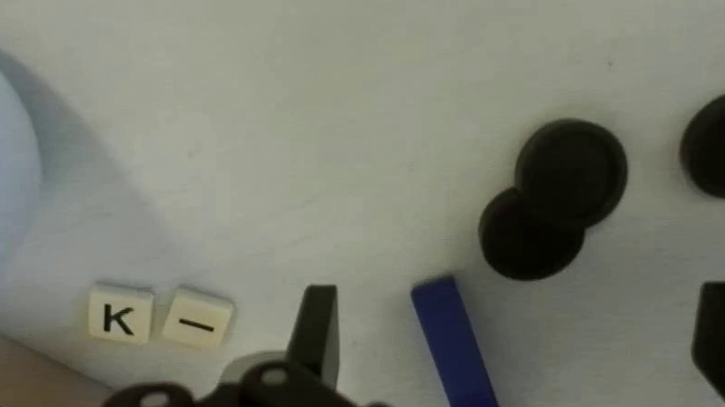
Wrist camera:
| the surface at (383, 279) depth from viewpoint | 20.8 cm. |
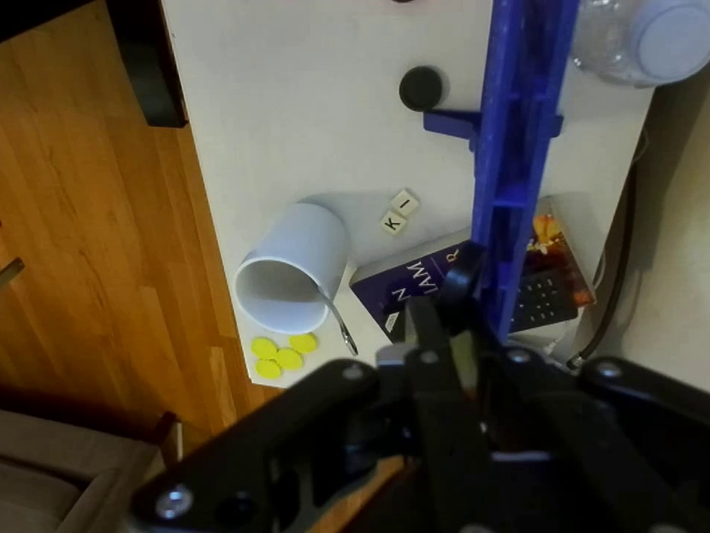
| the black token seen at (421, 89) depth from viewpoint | 39.8 cm. |
